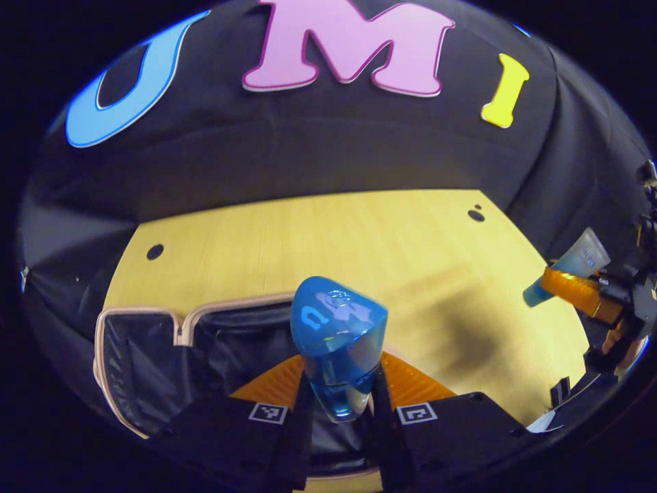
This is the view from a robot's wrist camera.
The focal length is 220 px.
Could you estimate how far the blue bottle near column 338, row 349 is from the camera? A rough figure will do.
approximately 73 mm

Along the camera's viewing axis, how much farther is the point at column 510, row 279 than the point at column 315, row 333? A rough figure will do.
approximately 278 mm

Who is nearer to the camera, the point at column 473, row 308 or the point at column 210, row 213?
the point at column 473, row 308

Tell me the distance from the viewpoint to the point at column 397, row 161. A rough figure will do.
approximately 449 mm

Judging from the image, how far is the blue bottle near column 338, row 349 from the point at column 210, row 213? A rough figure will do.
approximately 545 mm

